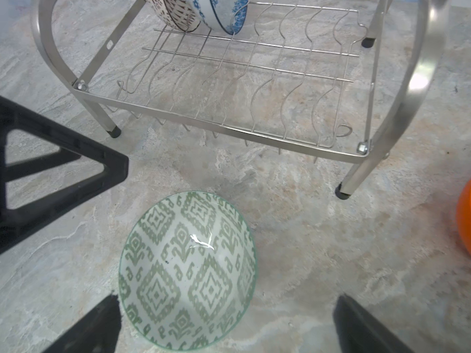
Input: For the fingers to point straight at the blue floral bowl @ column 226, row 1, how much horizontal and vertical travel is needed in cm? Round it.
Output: left by 1, up by 16
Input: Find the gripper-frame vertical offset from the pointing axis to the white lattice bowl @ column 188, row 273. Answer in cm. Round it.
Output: down by 10
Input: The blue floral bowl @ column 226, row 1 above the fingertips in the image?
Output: yes
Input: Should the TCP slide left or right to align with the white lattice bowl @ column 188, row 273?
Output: left
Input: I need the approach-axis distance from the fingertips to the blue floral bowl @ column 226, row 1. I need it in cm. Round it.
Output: 33
